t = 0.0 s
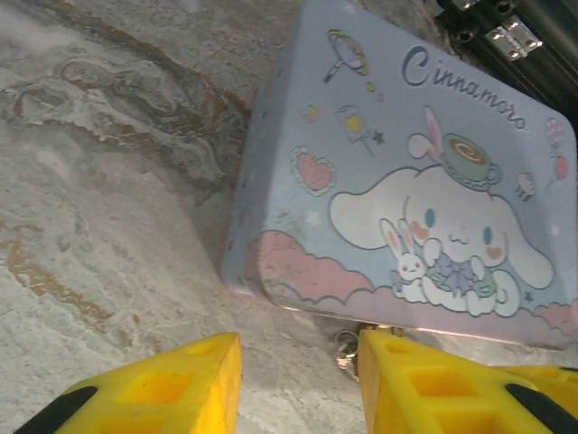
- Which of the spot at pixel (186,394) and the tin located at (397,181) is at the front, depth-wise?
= spot at pixel (186,394)
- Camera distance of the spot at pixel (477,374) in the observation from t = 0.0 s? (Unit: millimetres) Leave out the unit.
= 66
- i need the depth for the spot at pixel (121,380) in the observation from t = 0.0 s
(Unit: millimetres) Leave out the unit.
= 66
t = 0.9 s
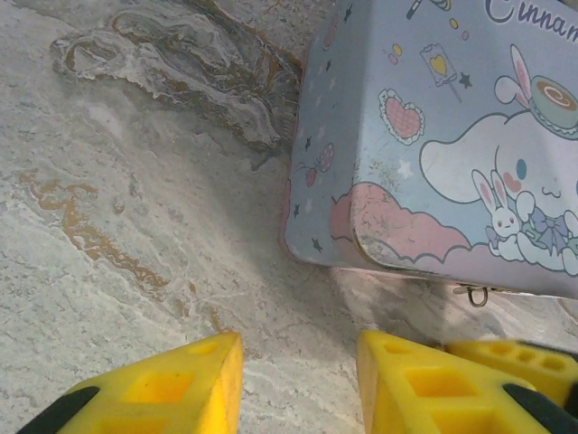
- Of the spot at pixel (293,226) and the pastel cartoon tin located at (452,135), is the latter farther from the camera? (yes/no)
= no
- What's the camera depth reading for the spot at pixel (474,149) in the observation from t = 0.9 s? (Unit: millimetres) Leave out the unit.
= 127
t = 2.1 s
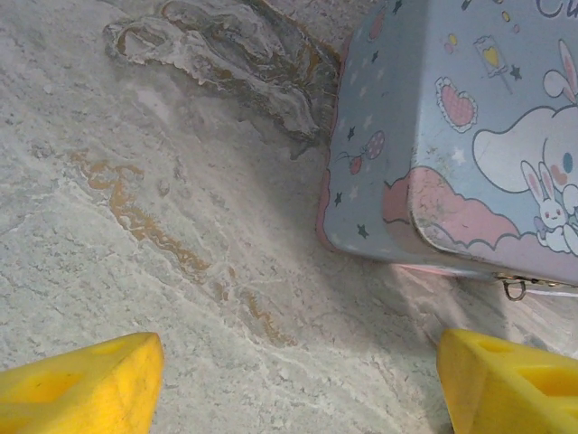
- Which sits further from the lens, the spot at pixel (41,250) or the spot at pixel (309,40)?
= spot at pixel (309,40)
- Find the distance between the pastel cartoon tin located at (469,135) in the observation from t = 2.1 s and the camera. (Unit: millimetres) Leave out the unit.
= 118
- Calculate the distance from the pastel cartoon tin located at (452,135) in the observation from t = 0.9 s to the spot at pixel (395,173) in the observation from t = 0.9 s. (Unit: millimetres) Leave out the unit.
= 30
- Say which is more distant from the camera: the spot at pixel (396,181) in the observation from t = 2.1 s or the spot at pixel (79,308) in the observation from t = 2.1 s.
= spot at pixel (79,308) in the observation from t = 2.1 s
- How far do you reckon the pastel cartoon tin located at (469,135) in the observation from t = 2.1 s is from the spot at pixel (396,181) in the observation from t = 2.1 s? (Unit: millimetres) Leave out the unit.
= 31
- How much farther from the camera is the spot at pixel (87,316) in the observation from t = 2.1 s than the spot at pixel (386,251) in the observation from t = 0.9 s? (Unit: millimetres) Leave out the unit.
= 31
